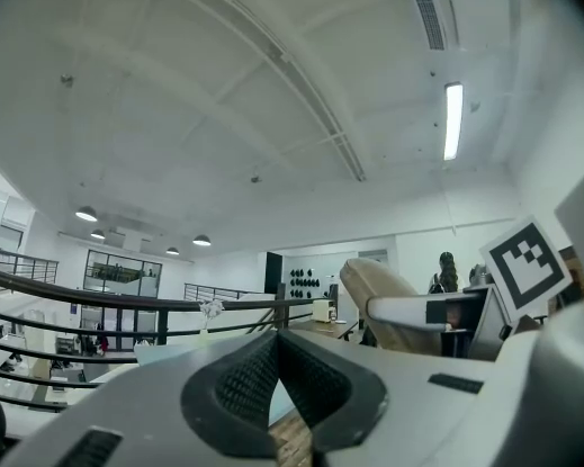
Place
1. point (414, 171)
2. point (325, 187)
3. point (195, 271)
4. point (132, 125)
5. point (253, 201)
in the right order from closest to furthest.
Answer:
point (132, 125) → point (414, 171) → point (325, 187) → point (253, 201) → point (195, 271)

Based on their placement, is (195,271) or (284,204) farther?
(195,271)

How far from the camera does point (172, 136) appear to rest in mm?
2427

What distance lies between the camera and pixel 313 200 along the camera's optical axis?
395.0 cm

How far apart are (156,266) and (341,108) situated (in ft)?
25.788

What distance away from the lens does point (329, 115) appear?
203.3 centimetres

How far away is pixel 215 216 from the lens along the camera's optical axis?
540.2 centimetres

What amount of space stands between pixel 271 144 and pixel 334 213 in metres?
1.871

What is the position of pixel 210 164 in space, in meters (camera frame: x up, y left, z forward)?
(1.502, 1.707, 3.269)

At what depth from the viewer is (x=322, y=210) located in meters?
3.772

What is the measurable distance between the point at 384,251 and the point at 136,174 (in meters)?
7.018

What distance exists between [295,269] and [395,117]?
514.5 centimetres

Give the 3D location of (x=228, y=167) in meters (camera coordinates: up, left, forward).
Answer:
(1.451, 1.330, 3.380)

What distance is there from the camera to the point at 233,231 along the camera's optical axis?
5.199 meters

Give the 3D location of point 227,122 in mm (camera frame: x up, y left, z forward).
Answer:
(1769, 962, 2291)

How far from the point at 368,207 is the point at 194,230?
20.272 feet

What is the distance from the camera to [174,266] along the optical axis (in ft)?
19.834

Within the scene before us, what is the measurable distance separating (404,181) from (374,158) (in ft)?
2.452

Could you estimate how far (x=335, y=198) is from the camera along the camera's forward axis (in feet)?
12.023

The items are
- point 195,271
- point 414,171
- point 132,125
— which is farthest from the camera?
point 195,271

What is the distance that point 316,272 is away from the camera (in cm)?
556.7

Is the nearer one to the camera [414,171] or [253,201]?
[414,171]

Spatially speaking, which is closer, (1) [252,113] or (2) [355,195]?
(1) [252,113]
